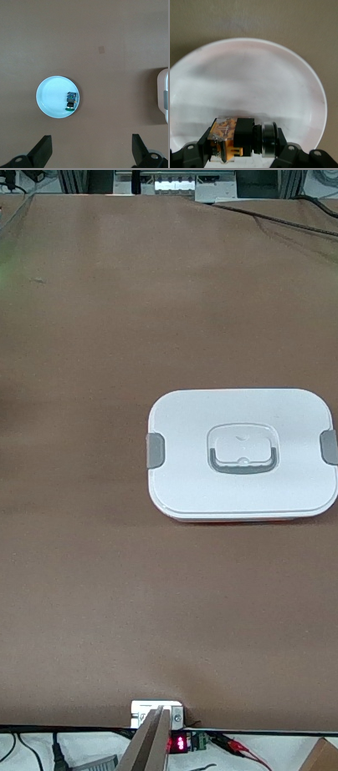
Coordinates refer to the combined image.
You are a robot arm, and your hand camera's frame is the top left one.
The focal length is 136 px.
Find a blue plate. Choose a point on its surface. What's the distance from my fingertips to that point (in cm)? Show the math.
Where the fingertips would meet: pixel (92, 136), depth ≈ 16.4 cm
Blue plate: pixel (53, 101), depth ≈ 59.2 cm
Ahead = object depth - fingertip depth = 59.2 - 16.4 = 42.8 cm
Right of the fingertips ≈ -20.0 cm
Down from the fingertips ≈ 0.8 cm
Total distance = √(ahead² + right² + down²) = √(42.8² + (-20.0)² + 0.8²) = 47.2 cm
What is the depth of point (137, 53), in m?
0.57
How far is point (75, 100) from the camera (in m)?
0.57
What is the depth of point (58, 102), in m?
0.59
